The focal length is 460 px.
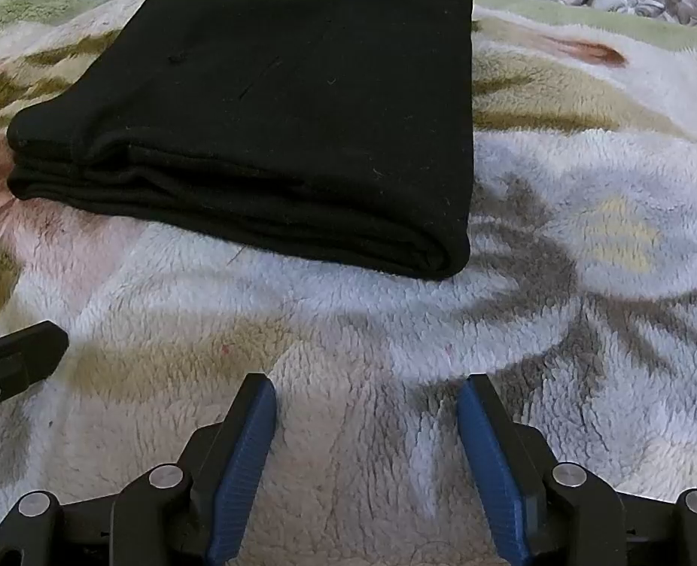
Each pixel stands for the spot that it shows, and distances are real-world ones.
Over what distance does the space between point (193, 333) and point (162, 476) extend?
6.6cm

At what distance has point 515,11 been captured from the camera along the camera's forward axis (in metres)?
0.267

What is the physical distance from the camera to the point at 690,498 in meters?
0.061

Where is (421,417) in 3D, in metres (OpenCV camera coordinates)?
(0.019, 0.035, 0.116)

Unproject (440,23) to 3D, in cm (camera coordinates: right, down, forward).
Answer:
(4.4, -12.4, 19.4)

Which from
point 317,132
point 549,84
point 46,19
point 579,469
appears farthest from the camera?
point 46,19

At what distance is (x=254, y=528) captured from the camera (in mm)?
99

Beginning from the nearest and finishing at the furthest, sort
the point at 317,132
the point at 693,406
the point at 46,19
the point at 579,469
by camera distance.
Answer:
the point at 579,469
the point at 693,406
the point at 317,132
the point at 46,19

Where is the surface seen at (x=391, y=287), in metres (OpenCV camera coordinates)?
(0.013, 0.002, 0.144)

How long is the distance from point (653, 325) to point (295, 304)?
11.4cm

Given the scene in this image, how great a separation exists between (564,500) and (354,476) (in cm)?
5.4

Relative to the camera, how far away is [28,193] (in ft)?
0.620

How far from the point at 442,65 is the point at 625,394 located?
5.61 inches

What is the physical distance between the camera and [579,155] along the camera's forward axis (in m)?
0.169

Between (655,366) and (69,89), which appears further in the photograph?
(69,89)

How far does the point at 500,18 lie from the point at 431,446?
0.258 meters

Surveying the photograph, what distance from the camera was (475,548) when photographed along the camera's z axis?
0.303 feet

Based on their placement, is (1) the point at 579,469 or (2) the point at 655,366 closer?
(1) the point at 579,469

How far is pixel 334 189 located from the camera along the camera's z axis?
12.9 cm

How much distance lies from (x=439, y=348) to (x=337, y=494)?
0.050 meters

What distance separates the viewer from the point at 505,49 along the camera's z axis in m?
0.211

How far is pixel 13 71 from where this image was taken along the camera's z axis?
0.262 m

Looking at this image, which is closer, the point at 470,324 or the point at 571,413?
the point at 571,413
